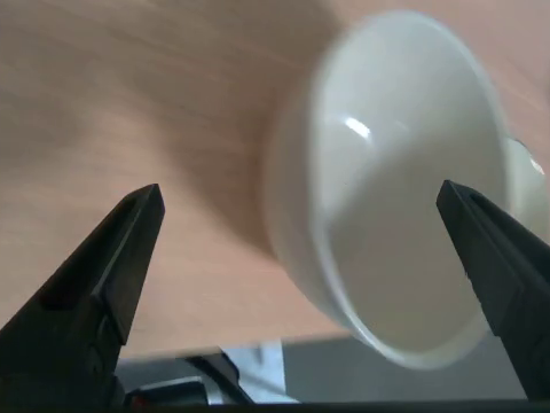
Is the point at <46, 240> or is the point at <527, 352> the farther one from the camera?
=> The point at <46, 240>
Tell me the distance between the camera and the point at <440, 283>. Give it in mm.
=> 186 mm
For the log: distance between the point at <468, 163> and the point at <46, 240>? Give it in mm.
=> 201 mm
Find the depth of the point at <260, 270>. Give it in mm.
=> 184 mm
For the point at <468, 163> and the point at <221, 218>, whose distance to the camera is larger?
=> The point at <468, 163>
In three-dimensional space, how far apart are the point at <221, 218> and the point at <440, 283>? Give it in mm.
=> 113 mm
